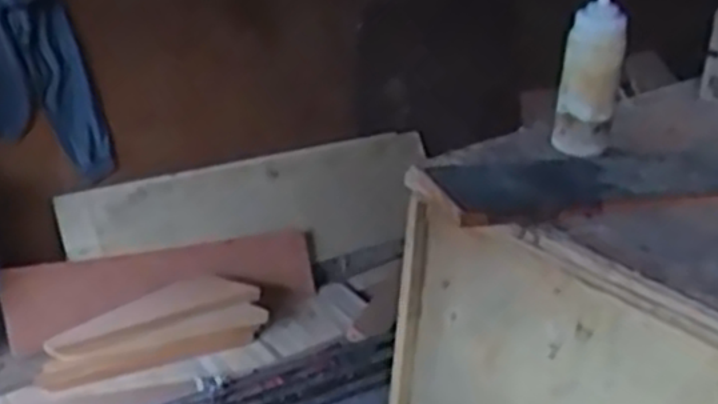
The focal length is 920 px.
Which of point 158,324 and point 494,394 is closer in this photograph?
point 494,394

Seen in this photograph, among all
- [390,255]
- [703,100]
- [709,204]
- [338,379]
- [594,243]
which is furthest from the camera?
[390,255]

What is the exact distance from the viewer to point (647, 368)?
36.52 inches

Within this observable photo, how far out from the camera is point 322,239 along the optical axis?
7.391ft

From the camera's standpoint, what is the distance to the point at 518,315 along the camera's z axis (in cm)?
101.5

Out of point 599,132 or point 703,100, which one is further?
point 703,100

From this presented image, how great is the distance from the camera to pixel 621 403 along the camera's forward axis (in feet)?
3.164

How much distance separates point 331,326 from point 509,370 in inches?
38.73

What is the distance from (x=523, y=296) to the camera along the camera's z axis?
3.267ft

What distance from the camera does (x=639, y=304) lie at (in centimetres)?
89.2

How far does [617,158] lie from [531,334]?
0.717ft

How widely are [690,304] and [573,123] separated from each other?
0.941 ft

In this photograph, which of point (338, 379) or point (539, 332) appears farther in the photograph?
point (338, 379)

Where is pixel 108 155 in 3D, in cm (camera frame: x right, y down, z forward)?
(-51.1, -9.5, 187.6)

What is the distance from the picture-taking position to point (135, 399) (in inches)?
70.56

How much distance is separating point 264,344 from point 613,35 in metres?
1.172

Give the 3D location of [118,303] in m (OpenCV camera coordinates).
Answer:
(-0.496, 0.209, 1.897)

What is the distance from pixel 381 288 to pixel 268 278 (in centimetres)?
29.4

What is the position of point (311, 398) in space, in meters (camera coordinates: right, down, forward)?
(-0.094, 0.387, 1.830)

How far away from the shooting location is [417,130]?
2.234 m

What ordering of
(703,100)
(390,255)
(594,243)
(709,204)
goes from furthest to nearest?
(390,255), (703,100), (709,204), (594,243)

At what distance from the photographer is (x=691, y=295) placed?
2.752 ft

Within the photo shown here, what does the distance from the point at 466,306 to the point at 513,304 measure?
7.8 centimetres
